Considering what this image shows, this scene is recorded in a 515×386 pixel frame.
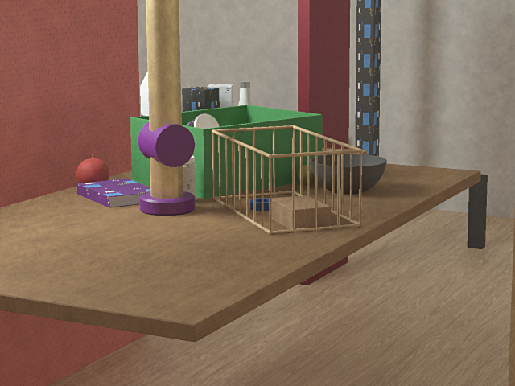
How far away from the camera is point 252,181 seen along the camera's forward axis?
2.942m

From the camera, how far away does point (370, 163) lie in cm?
298.4

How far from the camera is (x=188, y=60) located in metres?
6.396

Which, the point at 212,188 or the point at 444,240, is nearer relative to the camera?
the point at 212,188

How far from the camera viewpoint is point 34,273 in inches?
85.62

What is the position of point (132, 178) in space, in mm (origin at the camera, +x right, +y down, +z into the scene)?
(-327, -39, 3063)

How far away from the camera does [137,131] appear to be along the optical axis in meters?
3.019

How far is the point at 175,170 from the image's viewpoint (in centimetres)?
267.0

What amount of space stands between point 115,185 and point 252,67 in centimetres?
338.0

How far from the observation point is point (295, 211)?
2500mm

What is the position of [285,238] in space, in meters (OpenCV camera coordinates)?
(0.058, 0.094, 2.436)

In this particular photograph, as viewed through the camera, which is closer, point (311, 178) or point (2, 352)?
point (311, 178)

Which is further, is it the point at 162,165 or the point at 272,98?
the point at 272,98

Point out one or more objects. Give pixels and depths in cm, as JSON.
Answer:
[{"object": "book", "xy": [113, 192], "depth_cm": 279.2}]

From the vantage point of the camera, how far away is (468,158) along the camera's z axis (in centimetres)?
561.8

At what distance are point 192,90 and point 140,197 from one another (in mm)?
666

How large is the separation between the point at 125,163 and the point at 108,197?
911mm

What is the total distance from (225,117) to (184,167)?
1.629 feet
